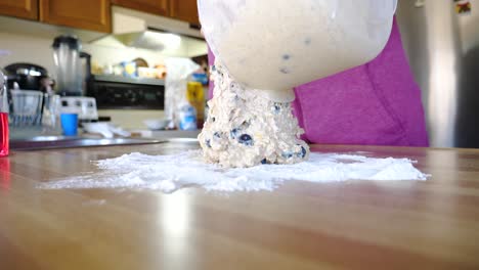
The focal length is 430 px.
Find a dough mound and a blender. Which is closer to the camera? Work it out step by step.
Dough mound: at (249, 127), depth ~ 62.2 cm
Blender: at (70, 65), depth ~ 194.0 cm
Compare the depths: 62.2 < 194.0
Answer: dough mound
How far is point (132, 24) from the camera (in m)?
2.06
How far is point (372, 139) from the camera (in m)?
0.99
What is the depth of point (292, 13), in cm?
50.0
